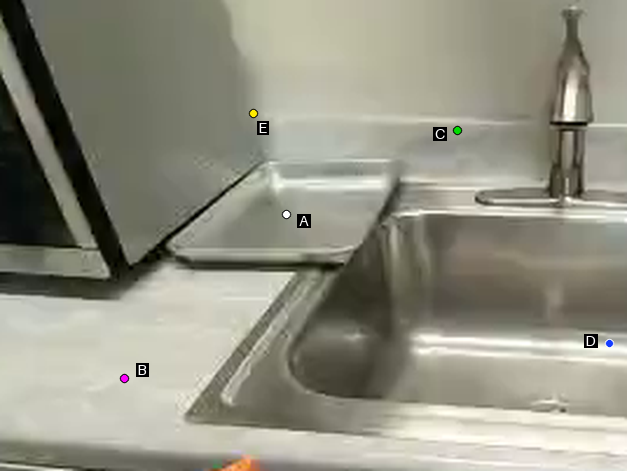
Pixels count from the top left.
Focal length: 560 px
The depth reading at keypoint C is 878 millimetres.
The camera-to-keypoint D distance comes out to 738 millimetres.
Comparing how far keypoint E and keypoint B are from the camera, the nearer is keypoint B.
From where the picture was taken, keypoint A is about 836 millimetres away.
